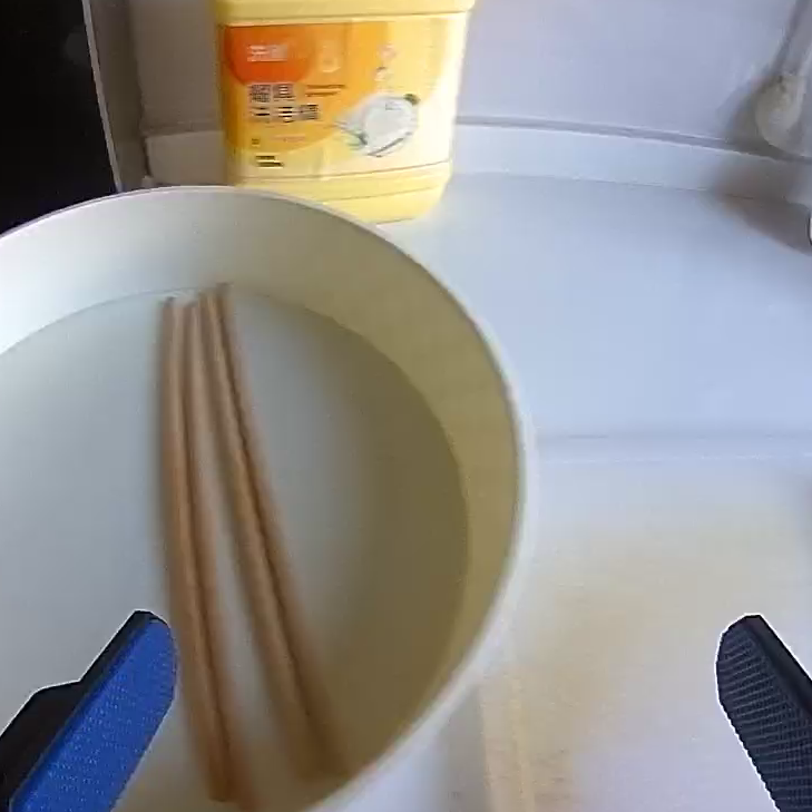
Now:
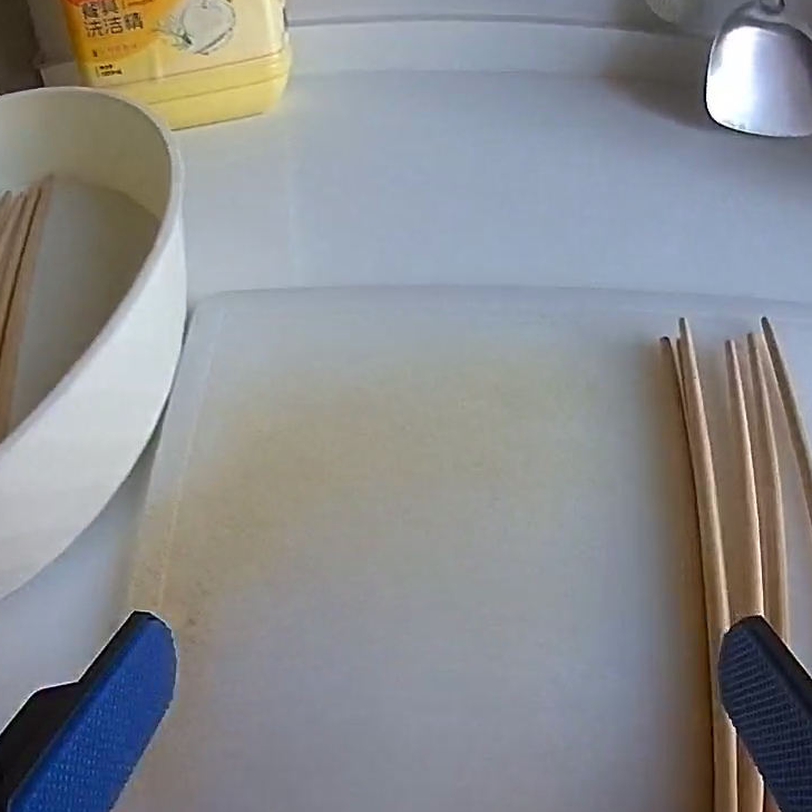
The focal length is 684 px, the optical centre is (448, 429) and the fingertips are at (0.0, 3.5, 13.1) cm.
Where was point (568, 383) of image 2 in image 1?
[791, 527]
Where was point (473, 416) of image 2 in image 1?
[735, 564]
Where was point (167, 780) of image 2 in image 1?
out of view
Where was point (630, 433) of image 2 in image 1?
out of view
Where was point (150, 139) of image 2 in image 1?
[389, 269]
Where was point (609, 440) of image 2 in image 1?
out of view
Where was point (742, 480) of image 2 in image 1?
out of view
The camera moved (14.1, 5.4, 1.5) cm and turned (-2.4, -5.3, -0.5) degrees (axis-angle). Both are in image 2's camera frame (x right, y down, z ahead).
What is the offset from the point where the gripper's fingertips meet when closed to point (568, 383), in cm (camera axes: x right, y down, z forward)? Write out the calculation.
In image 1: (791, 527)
Lens distortion: too large to triangulate
Depth by eye ≈ 26.4 cm
Right of the camera = (x - centre x) · depth / focal length = (568 - 448) · 26.4 / 684 = 4.6 cm
Down from the camera = (y - centre y) · depth / focal length = (383 - 429) · 26.4 / 684 = -1.8 cm
Offset = (right, down, depth) - fingertips = (4.6, -1.8, 26.4) - (0.0, 3.5, 13.1) = (4.6, -5.3, 13.3) cm
If I closed now, would that point be between the fingertips? no
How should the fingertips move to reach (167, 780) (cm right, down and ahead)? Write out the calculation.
In image 1: out of view, so can't triangulate
Depth by eye ≈ 17.4 cm
Right of the camera ≈ -8.5 cm
Down from the camera ≈ 10.6 cm
Offset = (right, down, depth) - fingertips = (-8.5, 10.6, 17.4) - (0.0, 3.5, 13.1) = (-8.5, 7.1, 4.3) cm
If I closed now, would that point be between the fingertips? no
